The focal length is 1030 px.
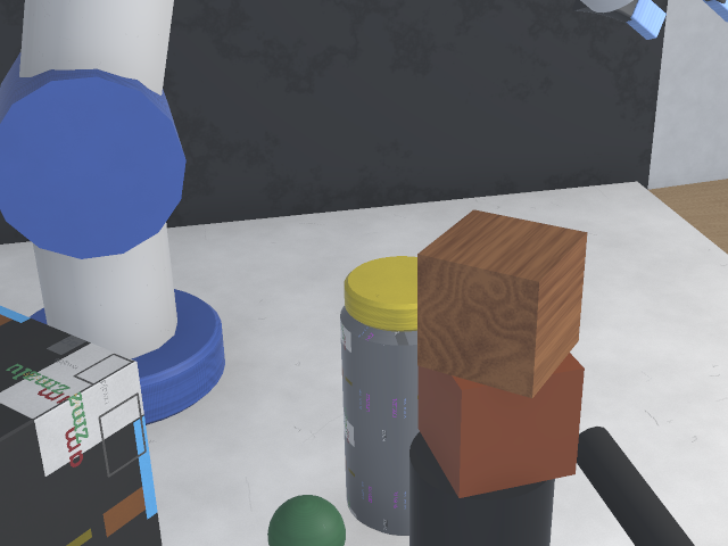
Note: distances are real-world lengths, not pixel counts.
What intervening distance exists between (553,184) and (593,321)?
0.262 metres

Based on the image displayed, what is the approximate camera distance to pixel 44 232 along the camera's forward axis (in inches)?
23.25

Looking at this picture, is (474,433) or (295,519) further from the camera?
(295,519)

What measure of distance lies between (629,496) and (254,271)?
1.448ft

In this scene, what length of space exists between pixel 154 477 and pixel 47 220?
161mm

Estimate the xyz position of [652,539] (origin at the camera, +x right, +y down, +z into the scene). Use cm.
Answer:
(12.8, 11.9, 46.0)

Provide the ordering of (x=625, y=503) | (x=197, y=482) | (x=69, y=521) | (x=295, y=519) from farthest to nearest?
(x=197, y=482), (x=295, y=519), (x=625, y=503), (x=69, y=521)

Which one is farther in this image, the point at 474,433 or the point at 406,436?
the point at 406,436

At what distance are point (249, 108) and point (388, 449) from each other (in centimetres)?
45.7

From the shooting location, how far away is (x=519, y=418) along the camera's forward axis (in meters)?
0.271

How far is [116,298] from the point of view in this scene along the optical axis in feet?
2.095

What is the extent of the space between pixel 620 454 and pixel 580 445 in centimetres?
2.0

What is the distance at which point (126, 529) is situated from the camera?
38.0cm

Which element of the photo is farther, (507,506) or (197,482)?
(197,482)

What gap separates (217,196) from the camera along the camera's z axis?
0.930m

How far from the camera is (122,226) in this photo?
1.972 ft

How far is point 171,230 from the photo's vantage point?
0.928 m

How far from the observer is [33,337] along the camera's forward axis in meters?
0.378

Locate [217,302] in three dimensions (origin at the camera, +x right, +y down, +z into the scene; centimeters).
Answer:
(-11.3, 2.3, 80.2)

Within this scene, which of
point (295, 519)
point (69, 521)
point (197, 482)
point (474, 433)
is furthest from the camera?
point (197, 482)

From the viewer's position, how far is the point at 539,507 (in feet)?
0.933

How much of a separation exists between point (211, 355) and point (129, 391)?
31.2cm

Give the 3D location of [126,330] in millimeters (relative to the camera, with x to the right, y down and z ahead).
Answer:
(-149, 36, 650)
